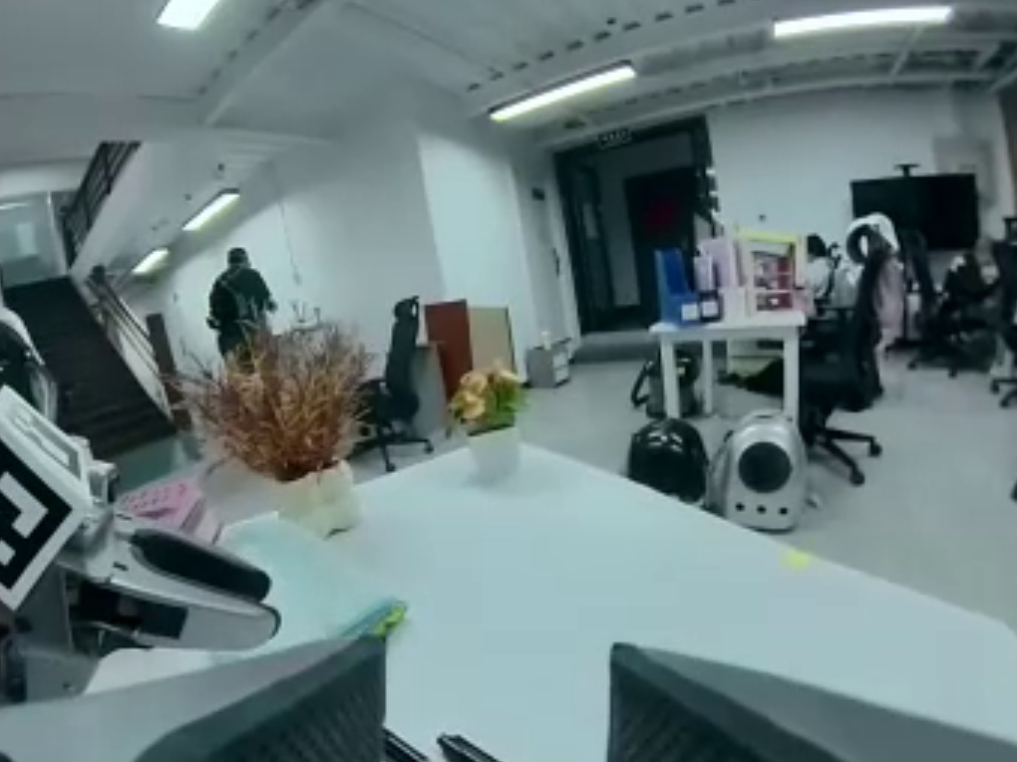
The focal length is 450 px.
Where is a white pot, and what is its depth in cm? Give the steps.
Pixel: (324, 506)
Edges: (279, 515), (354, 493)
Span in the image = sqrt((354 - 279)^2 + (515 - 493)^2) = 78 px
True span ≈ 9.0 cm
Distance from the camera = focal length * true span / span in the image = 450 * 9.0 / 78 = 51.9 cm
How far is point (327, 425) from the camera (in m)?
0.471
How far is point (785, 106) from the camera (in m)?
3.243
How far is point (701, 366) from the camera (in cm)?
305.5
